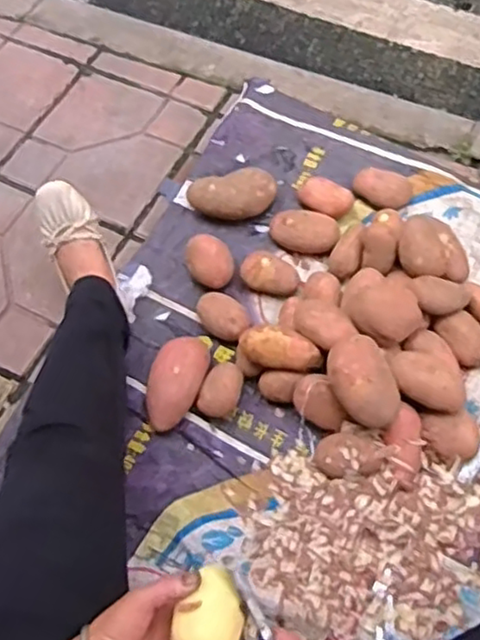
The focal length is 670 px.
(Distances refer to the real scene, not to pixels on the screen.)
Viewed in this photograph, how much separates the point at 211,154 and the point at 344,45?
429mm

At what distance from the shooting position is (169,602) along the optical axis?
1.983ft

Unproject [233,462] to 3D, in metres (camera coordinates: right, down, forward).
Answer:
(-0.008, 0.203, 0.984)

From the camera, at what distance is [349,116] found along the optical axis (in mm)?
1231

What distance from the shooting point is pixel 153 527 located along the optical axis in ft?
3.11

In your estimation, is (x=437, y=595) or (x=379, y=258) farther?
(x=379, y=258)

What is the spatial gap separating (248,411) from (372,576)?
28.2 centimetres

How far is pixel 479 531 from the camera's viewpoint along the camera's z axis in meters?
0.90

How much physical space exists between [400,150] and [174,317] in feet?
1.65

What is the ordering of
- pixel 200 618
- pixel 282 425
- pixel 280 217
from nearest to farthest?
pixel 200 618, pixel 282 425, pixel 280 217

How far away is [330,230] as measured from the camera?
42.61 inches

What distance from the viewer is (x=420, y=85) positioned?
1.32m

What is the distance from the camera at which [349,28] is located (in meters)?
1.40

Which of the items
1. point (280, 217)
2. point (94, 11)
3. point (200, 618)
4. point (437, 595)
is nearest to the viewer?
point (200, 618)

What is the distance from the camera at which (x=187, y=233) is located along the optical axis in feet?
3.75

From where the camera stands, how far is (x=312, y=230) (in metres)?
1.08

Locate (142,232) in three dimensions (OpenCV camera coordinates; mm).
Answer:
(-170, -154, 1173)

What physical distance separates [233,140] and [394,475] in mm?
651

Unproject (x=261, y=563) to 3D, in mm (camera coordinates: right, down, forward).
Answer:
(29, 318, 906)

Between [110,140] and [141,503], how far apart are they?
0.67m

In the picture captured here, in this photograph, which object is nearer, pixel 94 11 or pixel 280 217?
pixel 280 217

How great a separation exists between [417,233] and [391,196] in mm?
112

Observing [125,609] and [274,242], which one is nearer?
[125,609]
